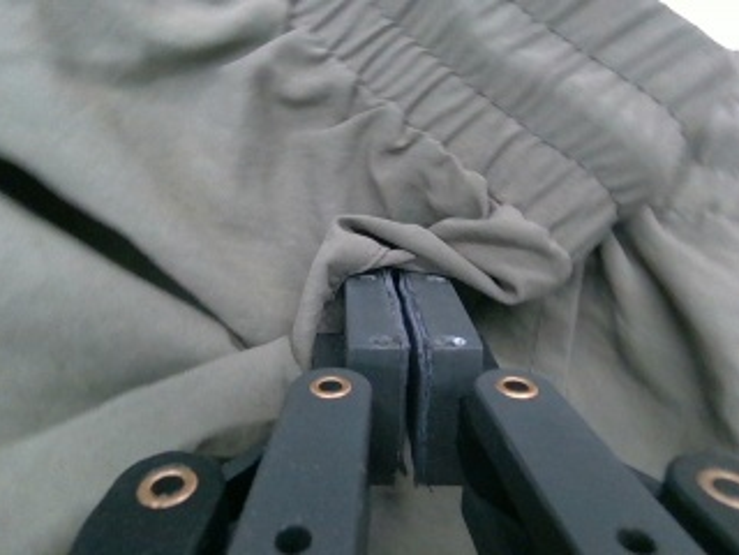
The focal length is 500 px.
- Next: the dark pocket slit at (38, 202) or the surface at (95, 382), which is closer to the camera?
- the surface at (95, 382)
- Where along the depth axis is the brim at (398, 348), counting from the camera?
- not in view
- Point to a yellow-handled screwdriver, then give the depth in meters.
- not in view
